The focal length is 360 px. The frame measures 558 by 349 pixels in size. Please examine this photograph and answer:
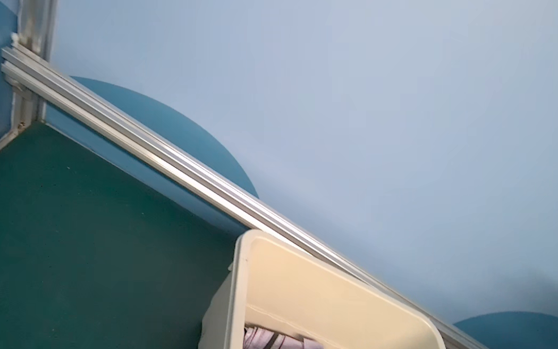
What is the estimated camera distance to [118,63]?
458 mm

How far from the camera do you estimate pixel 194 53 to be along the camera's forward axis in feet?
1.477

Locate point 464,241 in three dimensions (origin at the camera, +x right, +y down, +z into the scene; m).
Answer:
(0.248, 0.092, 0.546)

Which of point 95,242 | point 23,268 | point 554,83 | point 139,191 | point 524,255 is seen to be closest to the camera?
point 23,268

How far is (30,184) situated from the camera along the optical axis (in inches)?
15.76

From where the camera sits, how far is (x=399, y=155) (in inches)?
19.46

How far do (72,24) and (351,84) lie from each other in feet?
1.122

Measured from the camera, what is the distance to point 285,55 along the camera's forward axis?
447mm

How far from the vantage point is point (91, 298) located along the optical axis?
1.155 ft

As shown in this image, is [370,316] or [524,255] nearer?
[370,316]

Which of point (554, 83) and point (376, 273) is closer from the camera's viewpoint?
point (554, 83)

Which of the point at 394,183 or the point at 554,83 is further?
the point at 394,183

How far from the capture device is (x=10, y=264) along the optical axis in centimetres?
32.4

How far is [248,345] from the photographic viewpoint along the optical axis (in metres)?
0.383

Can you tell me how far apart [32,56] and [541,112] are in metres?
0.581

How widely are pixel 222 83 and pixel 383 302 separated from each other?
12.44 inches

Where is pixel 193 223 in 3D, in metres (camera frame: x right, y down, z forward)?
(-0.129, 0.070, 0.522)

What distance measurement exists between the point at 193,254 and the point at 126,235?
0.098 metres

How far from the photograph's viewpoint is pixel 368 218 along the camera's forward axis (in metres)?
0.542

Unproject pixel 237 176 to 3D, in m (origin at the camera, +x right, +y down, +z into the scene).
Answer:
(-0.063, 0.005, 0.527)

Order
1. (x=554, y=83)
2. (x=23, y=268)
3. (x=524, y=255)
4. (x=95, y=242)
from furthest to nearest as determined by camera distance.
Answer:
(x=524, y=255) > (x=554, y=83) > (x=95, y=242) > (x=23, y=268)

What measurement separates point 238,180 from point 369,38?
225mm

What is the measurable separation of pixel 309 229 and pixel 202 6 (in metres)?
0.314
